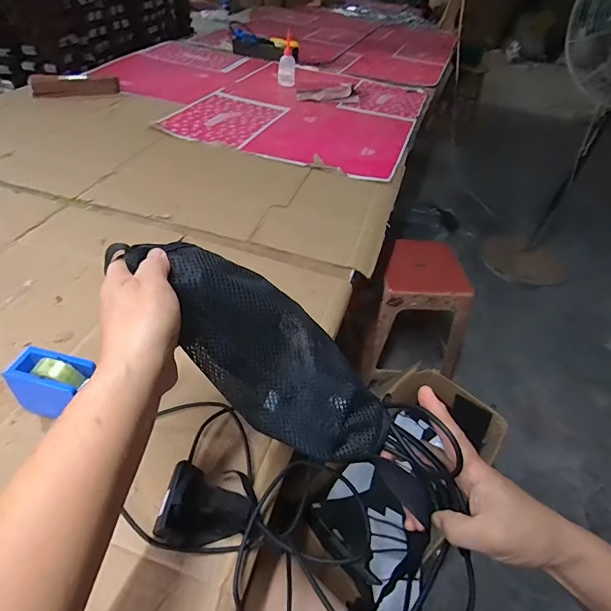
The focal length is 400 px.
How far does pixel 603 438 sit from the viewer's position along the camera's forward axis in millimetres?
1303

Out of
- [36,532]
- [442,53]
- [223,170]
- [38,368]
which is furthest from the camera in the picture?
[442,53]

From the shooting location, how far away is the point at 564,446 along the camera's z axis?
4.223ft

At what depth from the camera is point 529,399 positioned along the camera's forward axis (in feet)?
4.51

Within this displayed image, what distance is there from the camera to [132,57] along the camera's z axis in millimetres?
1625

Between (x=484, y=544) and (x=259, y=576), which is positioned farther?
(x=259, y=576)

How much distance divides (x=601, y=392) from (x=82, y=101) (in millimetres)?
1964

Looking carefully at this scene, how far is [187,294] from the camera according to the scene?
0.33 m

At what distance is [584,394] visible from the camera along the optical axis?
4.587 ft

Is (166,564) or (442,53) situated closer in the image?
(166,564)

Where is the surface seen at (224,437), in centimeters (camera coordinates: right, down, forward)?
(-10.0, 16.2, 49.1)

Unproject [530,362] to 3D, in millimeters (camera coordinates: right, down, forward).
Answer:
(818, 206, 1453)

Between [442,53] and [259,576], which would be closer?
[259,576]

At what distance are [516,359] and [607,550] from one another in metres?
1.24

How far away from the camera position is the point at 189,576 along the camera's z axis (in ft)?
1.26

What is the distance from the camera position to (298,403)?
355 mm

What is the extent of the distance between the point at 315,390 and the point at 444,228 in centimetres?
175.0

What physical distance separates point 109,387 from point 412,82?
1816 millimetres

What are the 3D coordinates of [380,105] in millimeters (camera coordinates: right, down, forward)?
(271, -718, 1437)

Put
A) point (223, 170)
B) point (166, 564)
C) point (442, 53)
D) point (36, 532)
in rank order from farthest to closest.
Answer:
point (442, 53)
point (223, 170)
point (166, 564)
point (36, 532)

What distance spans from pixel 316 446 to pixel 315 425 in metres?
0.02

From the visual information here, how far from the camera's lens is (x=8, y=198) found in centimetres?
81.6

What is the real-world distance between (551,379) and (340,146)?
1098 millimetres
